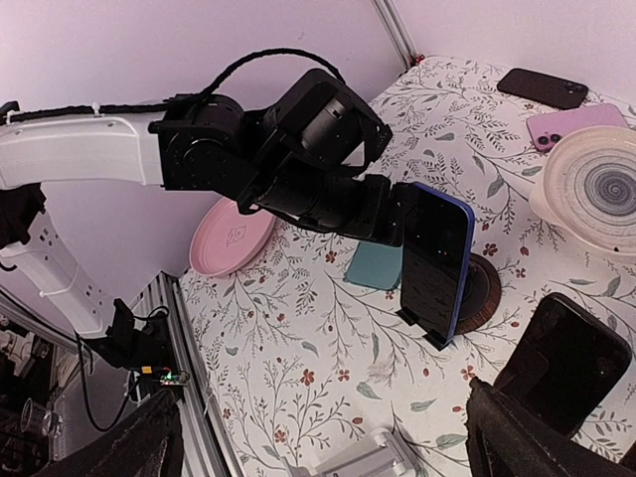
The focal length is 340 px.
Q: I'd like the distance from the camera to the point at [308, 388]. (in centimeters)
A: 35.8
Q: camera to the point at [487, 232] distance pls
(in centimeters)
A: 35.3
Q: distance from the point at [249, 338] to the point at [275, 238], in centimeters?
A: 16.7
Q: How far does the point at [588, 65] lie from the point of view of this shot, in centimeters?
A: 33.9
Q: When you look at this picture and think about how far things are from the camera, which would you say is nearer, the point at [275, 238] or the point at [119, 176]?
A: point at [119, 176]
